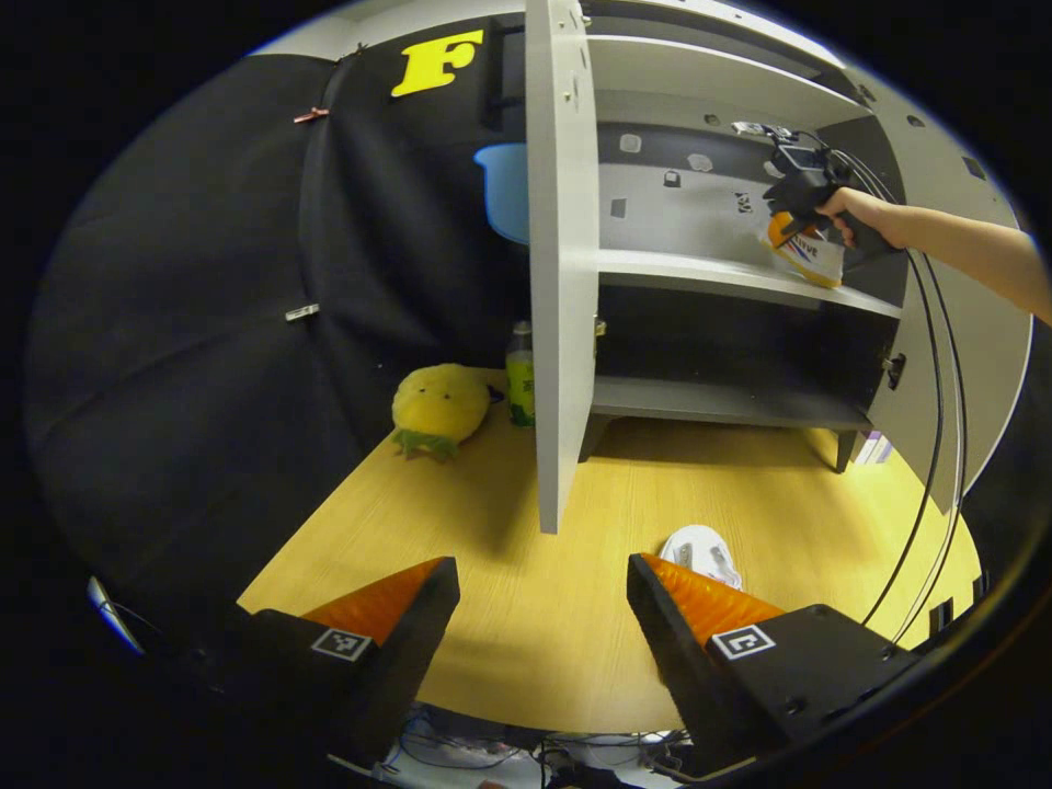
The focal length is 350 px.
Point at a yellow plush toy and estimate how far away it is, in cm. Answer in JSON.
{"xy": [439, 398], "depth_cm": 54.7}
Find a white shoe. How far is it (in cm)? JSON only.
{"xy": [694, 549], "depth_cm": 29.7}
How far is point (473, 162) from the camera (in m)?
0.606
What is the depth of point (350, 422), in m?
0.974
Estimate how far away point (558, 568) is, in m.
0.352
